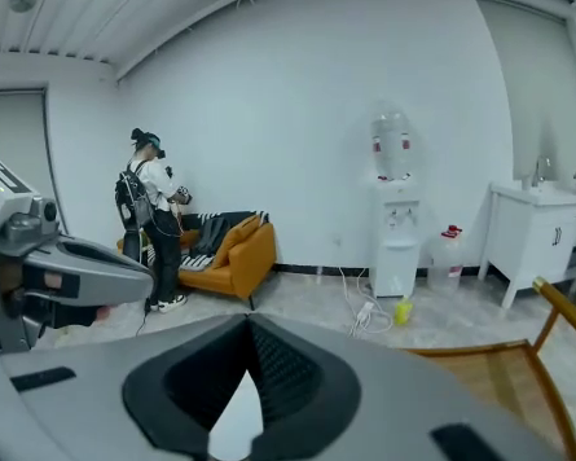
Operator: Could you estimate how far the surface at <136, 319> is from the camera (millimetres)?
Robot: 1250 millimetres
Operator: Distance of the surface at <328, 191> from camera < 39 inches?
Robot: no
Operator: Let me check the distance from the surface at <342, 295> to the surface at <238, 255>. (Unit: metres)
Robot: 0.890 metres
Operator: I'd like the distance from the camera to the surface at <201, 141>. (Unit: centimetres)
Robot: 172.4 centimetres
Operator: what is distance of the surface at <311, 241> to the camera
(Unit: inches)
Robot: 70.6 inches
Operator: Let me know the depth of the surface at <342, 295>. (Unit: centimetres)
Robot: 154.7 centimetres
